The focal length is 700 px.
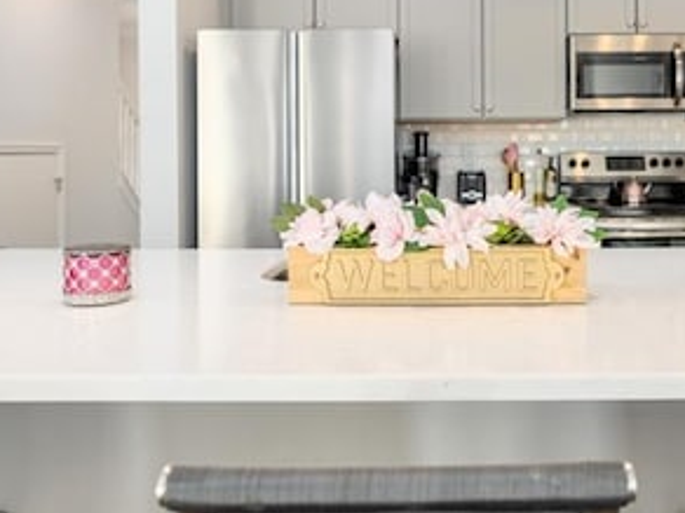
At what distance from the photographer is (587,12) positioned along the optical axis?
3.39 meters

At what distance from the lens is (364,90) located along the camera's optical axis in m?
2.91

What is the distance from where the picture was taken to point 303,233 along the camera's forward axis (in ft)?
3.89

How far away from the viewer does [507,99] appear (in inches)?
138

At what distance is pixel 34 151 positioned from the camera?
4.52m

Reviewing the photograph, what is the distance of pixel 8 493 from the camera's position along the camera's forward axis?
1.26 meters

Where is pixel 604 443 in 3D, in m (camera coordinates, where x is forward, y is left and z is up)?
(1.11, -0.42, -0.29)

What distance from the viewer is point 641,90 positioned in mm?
3360

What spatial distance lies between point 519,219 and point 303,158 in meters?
1.88

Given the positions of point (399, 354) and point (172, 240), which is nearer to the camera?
point (399, 354)

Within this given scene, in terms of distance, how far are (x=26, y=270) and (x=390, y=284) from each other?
93cm

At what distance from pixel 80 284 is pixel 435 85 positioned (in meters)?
2.60

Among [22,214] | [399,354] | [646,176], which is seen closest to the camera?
[399,354]

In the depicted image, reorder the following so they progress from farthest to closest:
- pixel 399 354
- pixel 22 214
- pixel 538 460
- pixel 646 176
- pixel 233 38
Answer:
pixel 22 214 → pixel 646 176 → pixel 233 38 → pixel 538 460 → pixel 399 354

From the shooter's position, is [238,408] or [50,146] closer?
[238,408]

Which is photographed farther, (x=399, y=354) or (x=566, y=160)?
(x=566, y=160)

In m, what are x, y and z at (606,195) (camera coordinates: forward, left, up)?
(3.65, -1.44, 0.33)

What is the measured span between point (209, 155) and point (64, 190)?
7.30ft

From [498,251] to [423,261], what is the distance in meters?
0.13

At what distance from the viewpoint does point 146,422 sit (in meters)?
1.20

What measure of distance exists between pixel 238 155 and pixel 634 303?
6.91 ft

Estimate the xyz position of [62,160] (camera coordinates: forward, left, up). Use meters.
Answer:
(4.81, 1.81, 0.66)

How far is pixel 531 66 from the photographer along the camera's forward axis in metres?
3.46
